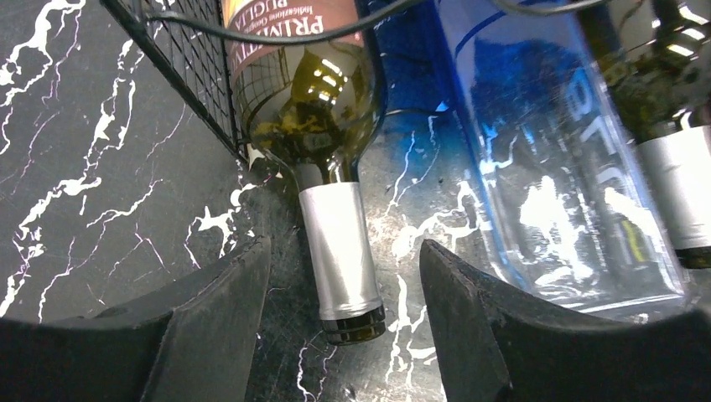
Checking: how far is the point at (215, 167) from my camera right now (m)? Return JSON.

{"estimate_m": 0.216}

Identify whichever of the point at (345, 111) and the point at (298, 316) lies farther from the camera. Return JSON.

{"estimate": "point at (298, 316)"}

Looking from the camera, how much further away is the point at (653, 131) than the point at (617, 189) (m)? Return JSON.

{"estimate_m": 0.041}

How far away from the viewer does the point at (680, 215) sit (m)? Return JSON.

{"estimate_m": 0.179}

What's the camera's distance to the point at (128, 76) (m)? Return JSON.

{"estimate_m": 0.221}

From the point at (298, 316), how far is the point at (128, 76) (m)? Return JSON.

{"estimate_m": 0.179}

